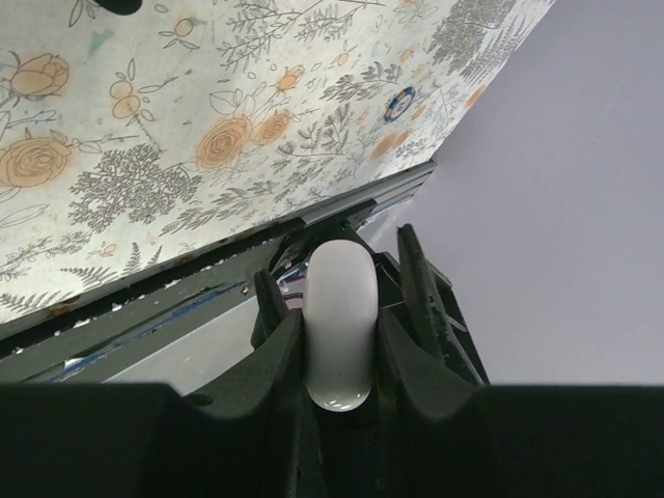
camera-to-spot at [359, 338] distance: 13 centimeters
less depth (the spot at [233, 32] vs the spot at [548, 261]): The spot at [233, 32]
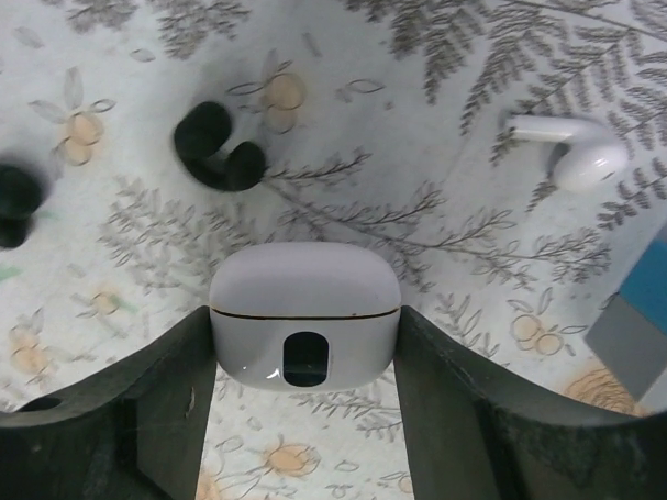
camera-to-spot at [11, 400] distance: 18 centimeters
